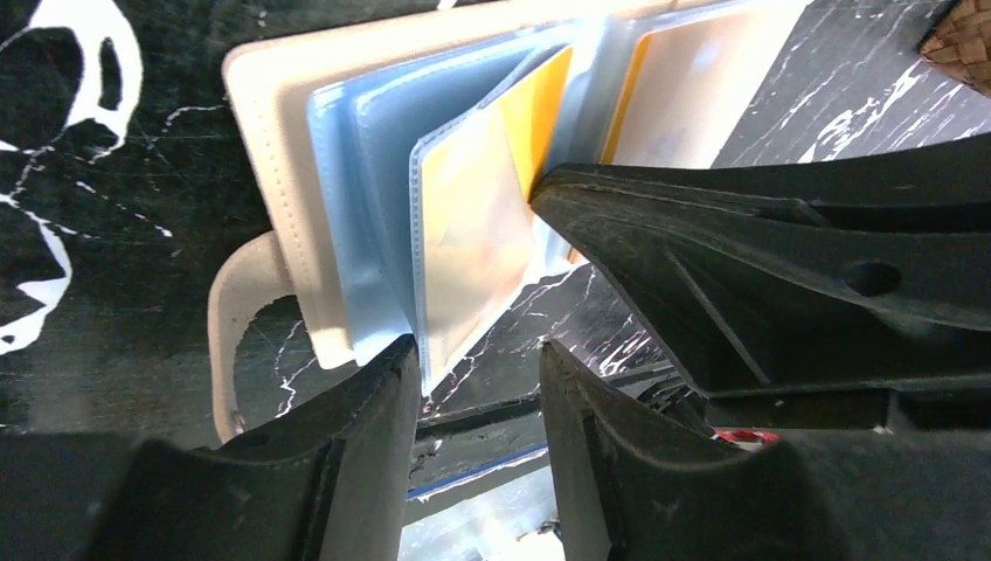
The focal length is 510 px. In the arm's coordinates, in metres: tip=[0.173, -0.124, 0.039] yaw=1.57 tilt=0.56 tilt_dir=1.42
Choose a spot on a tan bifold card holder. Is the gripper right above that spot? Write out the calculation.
Tan bifold card holder: pixel (352, 198)
Going straight down, the gripper lands at: (467, 330)
Offset right in the image ~ -0.019 m
Offset up in the image ~ 0.051 m
Image right, in the arm's axes = (cos(yaw), sin(yaw)) = (cos(1.57), sin(1.57)) = (0.001, 1.000)
Image up, in the arm's axes = (-sin(yaw), cos(yaw)) = (-1.000, 0.001)
Move = offset right * image right + offset up * image up = -0.019 * (0.001, 1.000) + 0.051 * (-1.000, 0.001) = (-0.051, -0.019) m
Target = tip + move = (0.173, -0.124) + (-0.051, -0.019) = (0.122, -0.143) m
Distance to move = sqrt((-0.051)**2 + (-0.019)**2) = 0.054 m
Lined up (within 0.02 m)? 0.054 >= 0.02, so no
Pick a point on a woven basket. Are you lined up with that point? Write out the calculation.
Woven basket: pixel (955, 49)
Going straight down, the gripper lands at: (467, 330)
Offset right in the image ~ 0.258 m
Offset up in the image ~ 0.010 m
Image right, in the arm's axes = (cos(yaw), sin(yaw)) = (cos(1.57), sin(1.57)) = (0.001, 1.000)
Image up, in the arm's axes = (-sin(yaw), cos(yaw)) = (-1.000, 0.001)
Move = offset right * image right + offset up * image up = 0.258 * (0.001, 1.000) + 0.010 * (-1.000, 0.001) = (-0.010, 0.258) m
Target = tip + move = (0.173, -0.124) + (-0.010, 0.258) = (0.163, 0.134) m
Distance to move = sqrt((-0.010)**2 + 0.258**2) = 0.258 m
Lined up (within 0.02 m)? 0.258 >= 0.02, so no
